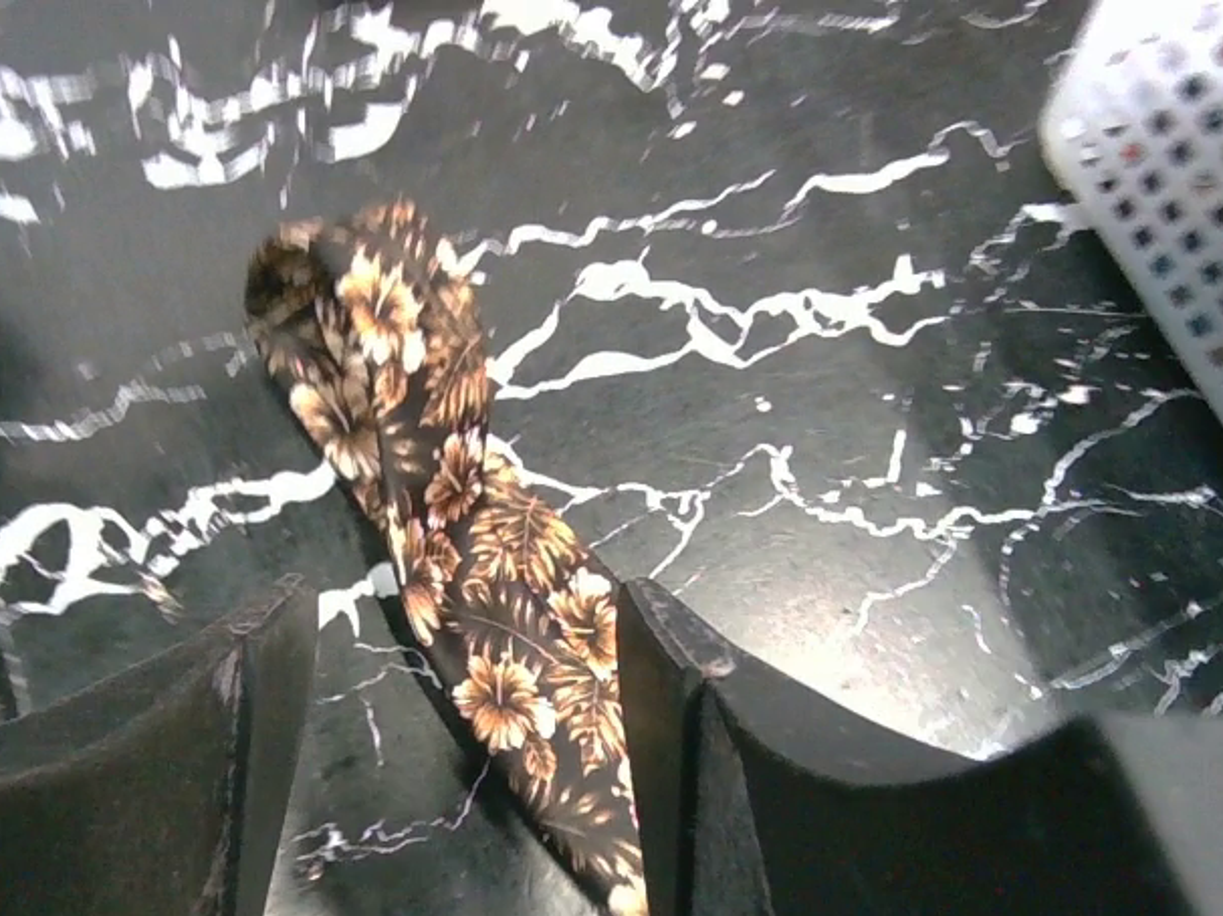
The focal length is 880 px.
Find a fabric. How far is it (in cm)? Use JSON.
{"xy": [360, 307], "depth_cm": 19.2}
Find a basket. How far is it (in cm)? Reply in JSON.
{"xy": [1203, 109], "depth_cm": 22.8}
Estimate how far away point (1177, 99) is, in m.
0.234
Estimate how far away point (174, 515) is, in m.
0.223
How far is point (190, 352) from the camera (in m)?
0.239
